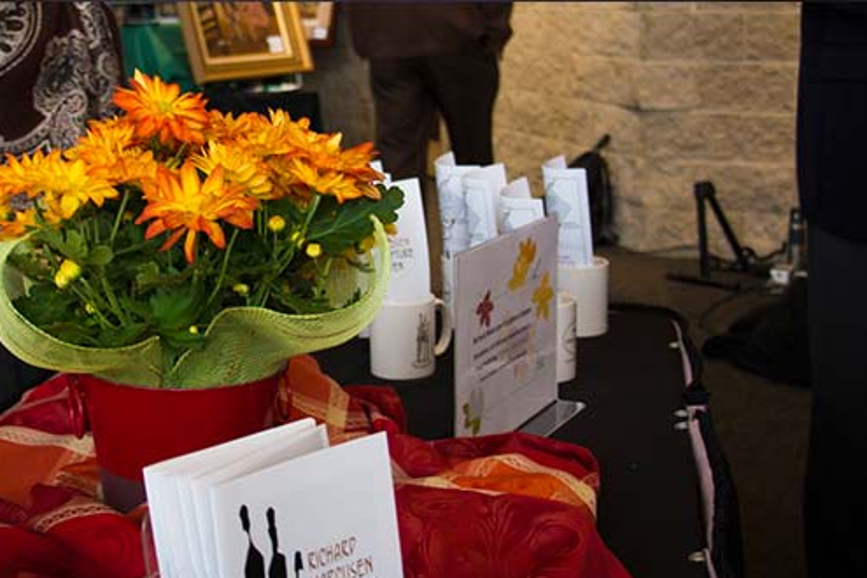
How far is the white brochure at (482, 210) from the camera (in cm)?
172.9
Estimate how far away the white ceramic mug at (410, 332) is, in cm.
170.7
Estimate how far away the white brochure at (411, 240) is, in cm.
169.2
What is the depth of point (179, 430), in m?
1.170
